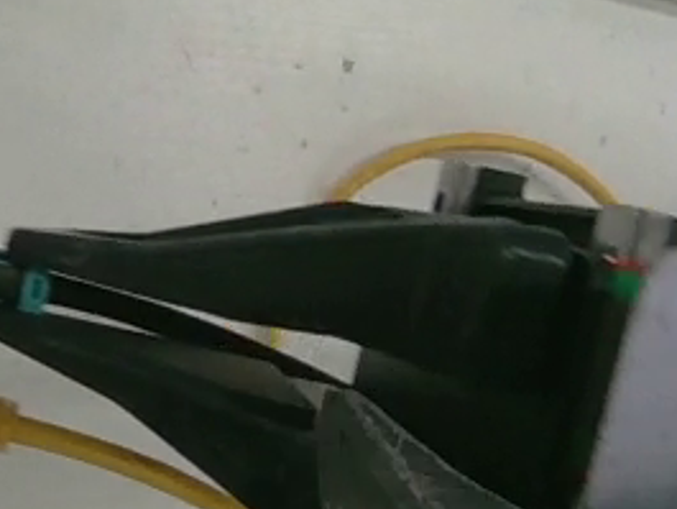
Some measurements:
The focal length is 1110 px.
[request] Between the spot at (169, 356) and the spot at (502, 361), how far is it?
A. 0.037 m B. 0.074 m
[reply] B
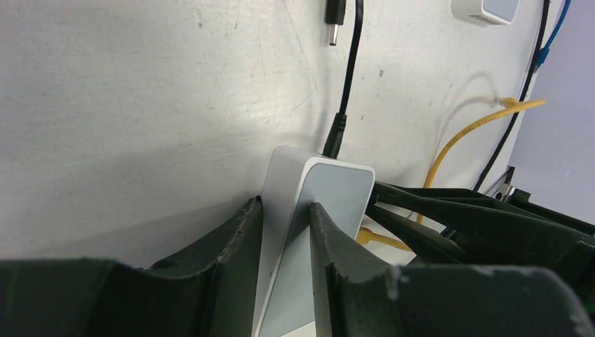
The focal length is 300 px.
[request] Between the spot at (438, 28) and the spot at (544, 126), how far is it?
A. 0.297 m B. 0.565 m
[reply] B
